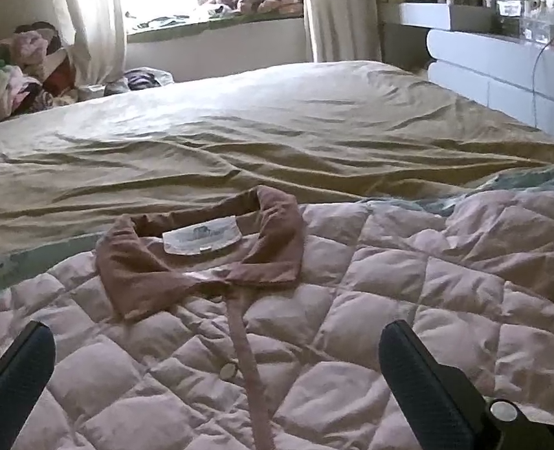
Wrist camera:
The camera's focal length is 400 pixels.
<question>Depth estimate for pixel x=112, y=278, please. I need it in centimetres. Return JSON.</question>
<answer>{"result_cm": 36.8}</answer>
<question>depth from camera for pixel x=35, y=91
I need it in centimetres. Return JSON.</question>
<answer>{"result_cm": 164.6}</answer>
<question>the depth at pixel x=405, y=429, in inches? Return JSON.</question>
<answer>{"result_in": 8.5}</answer>
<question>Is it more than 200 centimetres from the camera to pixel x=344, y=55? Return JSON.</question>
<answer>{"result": true}</answer>
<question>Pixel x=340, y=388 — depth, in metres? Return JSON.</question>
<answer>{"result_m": 0.255}</answer>
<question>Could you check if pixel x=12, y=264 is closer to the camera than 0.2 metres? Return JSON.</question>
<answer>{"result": false}</answer>
